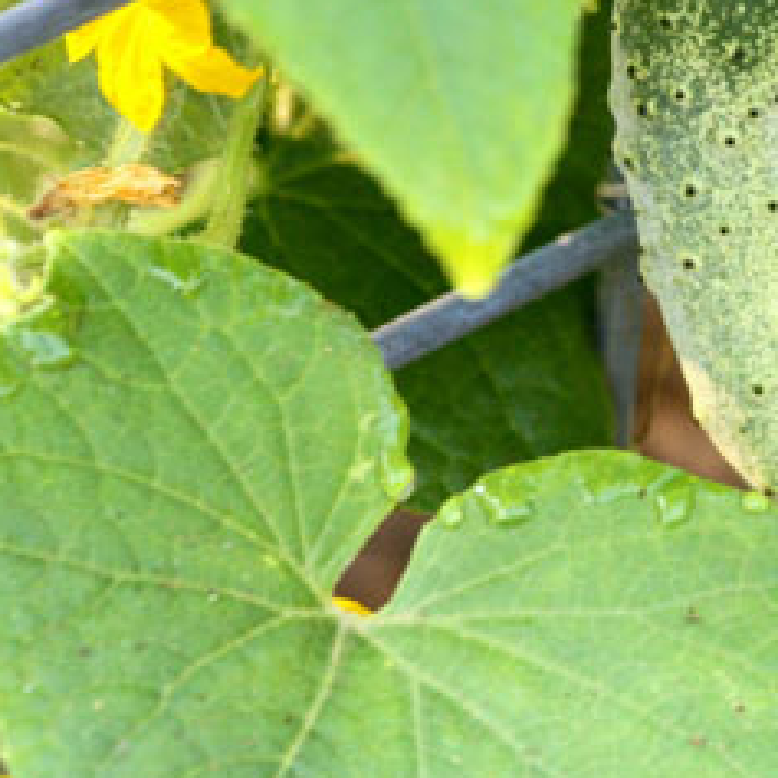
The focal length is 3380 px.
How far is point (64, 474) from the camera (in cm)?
45.3
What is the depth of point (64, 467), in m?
0.453
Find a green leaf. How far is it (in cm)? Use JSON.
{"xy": [457, 379], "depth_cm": 57.9}
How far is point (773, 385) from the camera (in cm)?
50.7
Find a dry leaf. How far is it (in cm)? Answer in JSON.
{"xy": [106, 188], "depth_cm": 50.2}
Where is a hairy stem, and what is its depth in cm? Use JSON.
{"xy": [237, 169], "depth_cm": 52.7}
